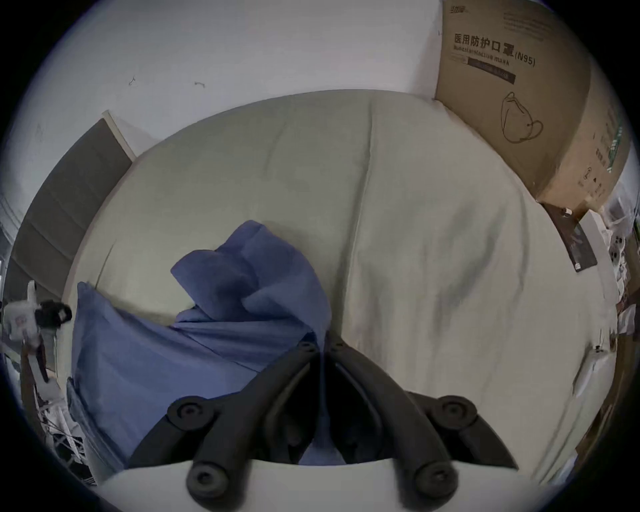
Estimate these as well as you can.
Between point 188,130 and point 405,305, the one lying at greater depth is point 188,130.
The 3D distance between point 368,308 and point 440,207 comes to 0.153m.
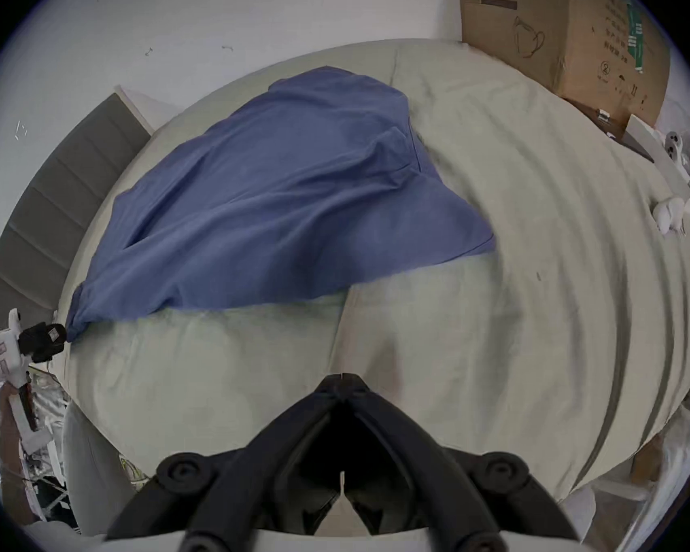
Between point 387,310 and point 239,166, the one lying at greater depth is point 239,166.
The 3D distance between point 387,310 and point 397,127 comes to 0.189m.
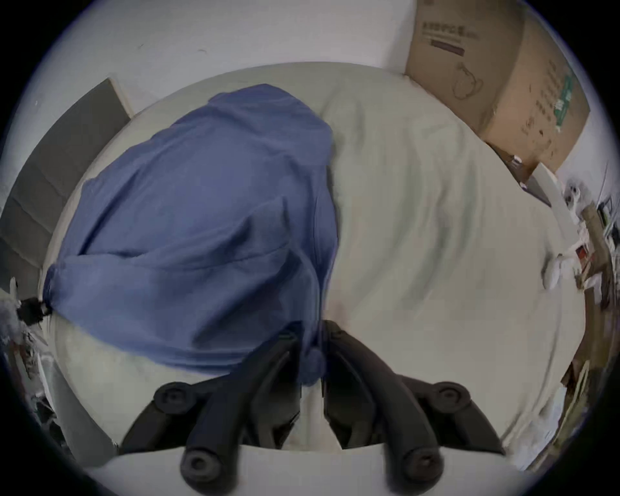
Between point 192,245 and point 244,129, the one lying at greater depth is point 244,129.
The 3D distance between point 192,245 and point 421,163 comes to 0.283m.
